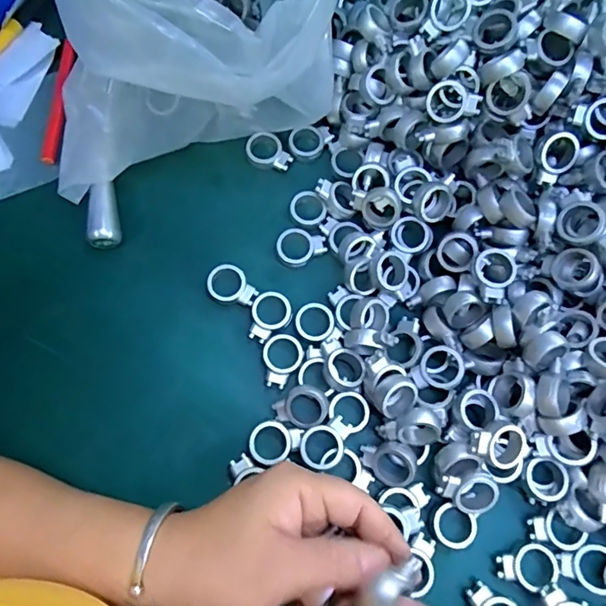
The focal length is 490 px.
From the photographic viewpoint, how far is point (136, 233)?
0.339 m

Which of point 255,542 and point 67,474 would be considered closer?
point 255,542

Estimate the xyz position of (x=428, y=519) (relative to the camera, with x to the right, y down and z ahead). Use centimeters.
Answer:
(7.6, 13.1, 29.7)

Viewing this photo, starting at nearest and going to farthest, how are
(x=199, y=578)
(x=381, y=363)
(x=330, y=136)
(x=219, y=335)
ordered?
(x=199, y=578) < (x=381, y=363) < (x=219, y=335) < (x=330, y=136)

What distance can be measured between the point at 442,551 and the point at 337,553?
10.0 centimetres

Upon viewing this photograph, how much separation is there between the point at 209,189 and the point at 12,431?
8.05 inches

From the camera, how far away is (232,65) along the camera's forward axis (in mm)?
236

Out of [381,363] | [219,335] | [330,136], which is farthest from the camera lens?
[330,136]

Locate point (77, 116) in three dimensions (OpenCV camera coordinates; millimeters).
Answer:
(-135, -112, 295)

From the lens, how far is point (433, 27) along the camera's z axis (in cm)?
32.4

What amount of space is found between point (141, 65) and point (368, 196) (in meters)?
0.158

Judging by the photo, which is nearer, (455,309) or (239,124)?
(455,309)

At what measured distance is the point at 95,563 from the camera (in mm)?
226

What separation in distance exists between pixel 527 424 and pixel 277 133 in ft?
0.828

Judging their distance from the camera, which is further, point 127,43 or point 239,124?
point 239,124

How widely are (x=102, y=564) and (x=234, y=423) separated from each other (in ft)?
0.341

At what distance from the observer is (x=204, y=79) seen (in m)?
0.241

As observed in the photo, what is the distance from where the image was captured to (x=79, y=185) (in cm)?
32.3

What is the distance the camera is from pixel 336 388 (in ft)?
1.005

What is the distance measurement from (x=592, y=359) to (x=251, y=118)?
0.274m

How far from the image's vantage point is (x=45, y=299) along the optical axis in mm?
332

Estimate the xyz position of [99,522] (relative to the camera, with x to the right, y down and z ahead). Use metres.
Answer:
(-0.099, 0.107, 0.241)

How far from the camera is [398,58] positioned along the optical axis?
0.321 metres
